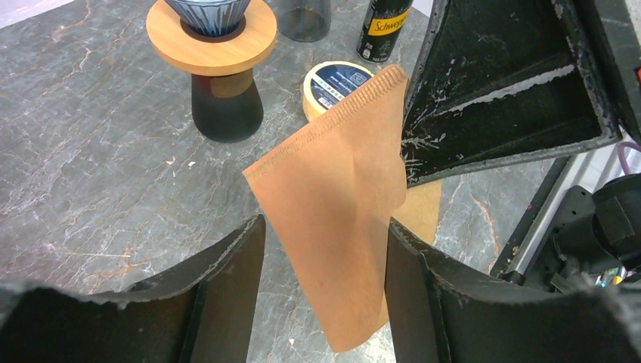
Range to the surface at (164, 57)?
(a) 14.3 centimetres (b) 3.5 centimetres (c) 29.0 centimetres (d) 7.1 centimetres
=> c
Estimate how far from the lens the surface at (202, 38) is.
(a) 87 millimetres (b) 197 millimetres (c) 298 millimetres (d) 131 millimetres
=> c
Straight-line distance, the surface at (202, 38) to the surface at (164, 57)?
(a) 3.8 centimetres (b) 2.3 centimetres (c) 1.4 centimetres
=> a
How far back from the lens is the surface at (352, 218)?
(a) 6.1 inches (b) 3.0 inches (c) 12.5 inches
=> a
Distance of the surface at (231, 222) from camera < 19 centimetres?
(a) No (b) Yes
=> a
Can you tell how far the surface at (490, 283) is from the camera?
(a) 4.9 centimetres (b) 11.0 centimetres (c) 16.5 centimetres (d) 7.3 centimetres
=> d
